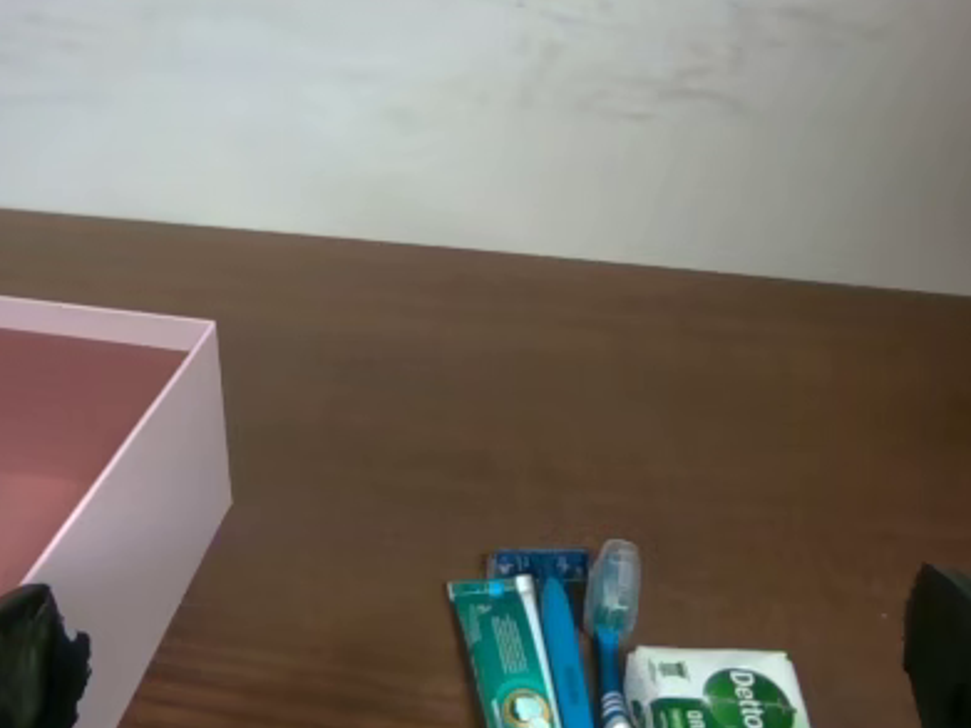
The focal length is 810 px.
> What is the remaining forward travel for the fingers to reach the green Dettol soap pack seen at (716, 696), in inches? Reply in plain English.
The axial distance from the jaws to the green Dettol soap pack seen at (716, 696) is 4.3 in.
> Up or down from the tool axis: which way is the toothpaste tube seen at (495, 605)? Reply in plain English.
In the gripper's frame, pointing straight at the toothpaste tube seen at (495, 605) requires the gripper to move down.
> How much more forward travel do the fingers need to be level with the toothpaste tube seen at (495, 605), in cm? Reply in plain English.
Along the gripper's pointing direction, the toothpaste tube seen at (495, 605) lies ahead of the fingertips by 16.4 cm.
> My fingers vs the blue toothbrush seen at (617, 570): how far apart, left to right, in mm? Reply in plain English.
The left-right offset of the blue toothbrush seen at (617, 570) with respect to the end effector is 62 mm right.
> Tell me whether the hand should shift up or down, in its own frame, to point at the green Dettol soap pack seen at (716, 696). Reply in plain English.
To aim directly at the green Dettol soap pack seen at (716, 696), the end effector must shift, in its own frame, down.
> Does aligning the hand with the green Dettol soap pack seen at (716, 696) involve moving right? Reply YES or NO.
YES
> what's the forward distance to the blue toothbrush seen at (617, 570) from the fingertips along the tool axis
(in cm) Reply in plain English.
Looking down the gripper's axis, the fingertips are behind the blue toothbrush seen at (617, 570) by 17.1 cm.
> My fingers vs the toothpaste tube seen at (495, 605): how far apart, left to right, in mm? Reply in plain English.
The sideways correction needed to align the end effector with the toothpaste tube seen at (495, 605) is 15 mm right.
